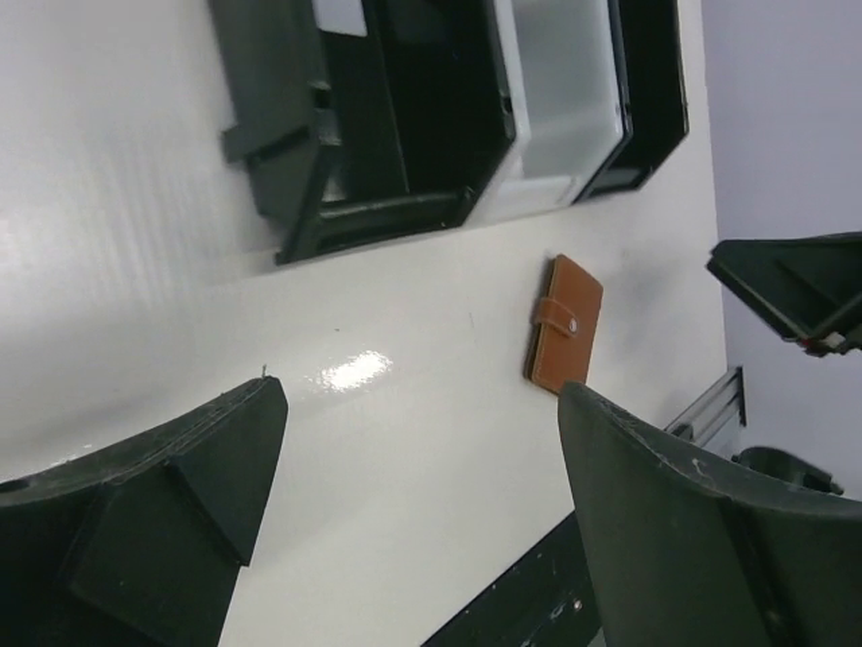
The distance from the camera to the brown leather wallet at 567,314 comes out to 42 cm.
